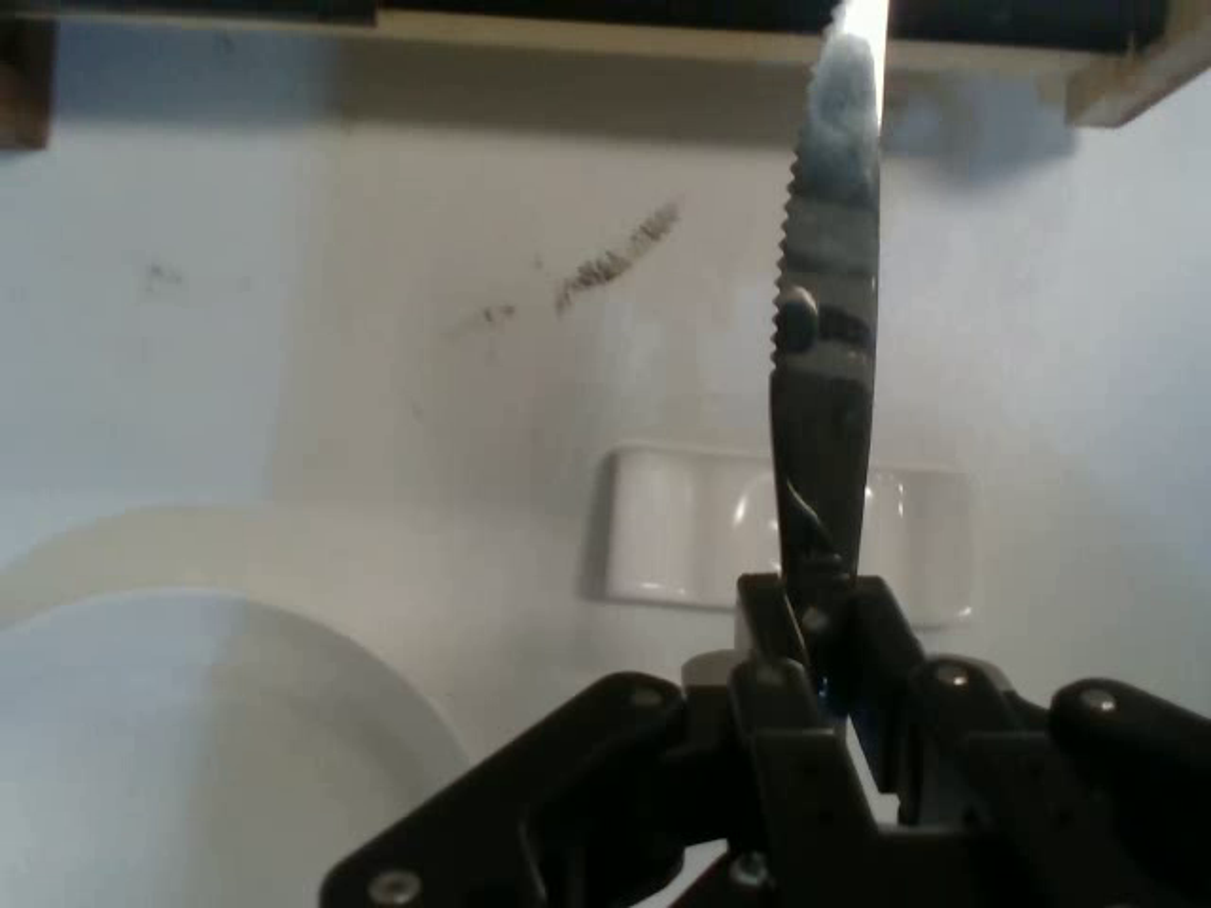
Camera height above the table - 12.5 inches
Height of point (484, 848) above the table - 8.2 inches
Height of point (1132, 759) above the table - 7.5 inches
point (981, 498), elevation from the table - 0.0 inches
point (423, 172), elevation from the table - 0.0 inches
